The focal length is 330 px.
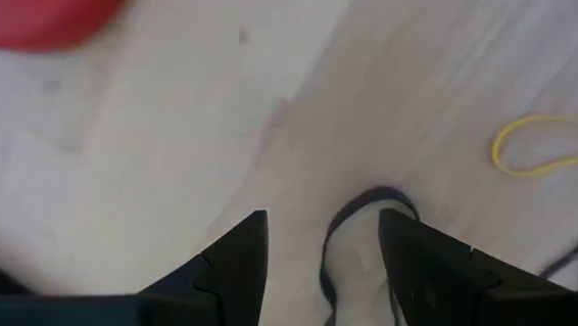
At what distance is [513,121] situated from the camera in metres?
0.15

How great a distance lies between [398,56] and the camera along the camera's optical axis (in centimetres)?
14.7

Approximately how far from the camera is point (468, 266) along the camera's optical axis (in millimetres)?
66

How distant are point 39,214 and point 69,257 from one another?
0.03 m

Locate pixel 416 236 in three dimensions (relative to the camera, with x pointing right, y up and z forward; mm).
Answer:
(32, -18, 82)

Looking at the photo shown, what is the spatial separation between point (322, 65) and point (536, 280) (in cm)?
11.9

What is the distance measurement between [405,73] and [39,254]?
248 mm

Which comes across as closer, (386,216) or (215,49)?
(386,216)

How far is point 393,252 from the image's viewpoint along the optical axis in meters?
0.09

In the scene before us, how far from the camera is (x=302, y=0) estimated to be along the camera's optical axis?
14.8 cm

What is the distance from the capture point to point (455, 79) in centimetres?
14.6

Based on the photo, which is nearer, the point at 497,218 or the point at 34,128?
the point at 497,218

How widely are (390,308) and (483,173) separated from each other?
3.43 inches

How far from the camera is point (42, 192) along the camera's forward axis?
202 millimetres

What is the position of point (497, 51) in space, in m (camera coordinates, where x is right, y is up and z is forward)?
(0.090, 0.048, 0.140)

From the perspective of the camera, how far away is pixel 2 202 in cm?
21.0

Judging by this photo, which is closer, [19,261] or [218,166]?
[218,166]

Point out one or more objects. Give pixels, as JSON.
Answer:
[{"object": "black band", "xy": [378, 194]}]
